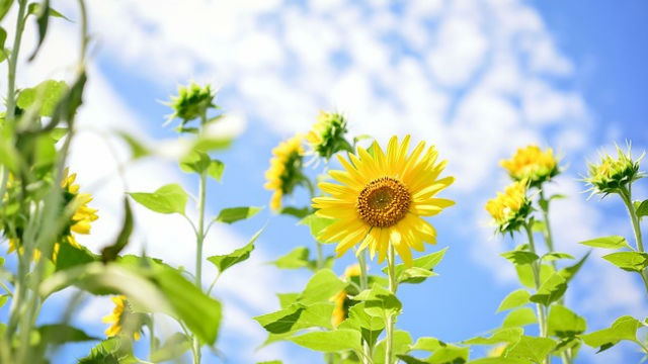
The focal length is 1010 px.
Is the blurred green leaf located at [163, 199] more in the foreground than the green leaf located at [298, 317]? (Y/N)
N.
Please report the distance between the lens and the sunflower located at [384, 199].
1.24 m.
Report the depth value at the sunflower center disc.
1.25 m.
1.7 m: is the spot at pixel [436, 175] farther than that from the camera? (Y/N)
N.
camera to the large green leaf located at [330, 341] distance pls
1.10 m.
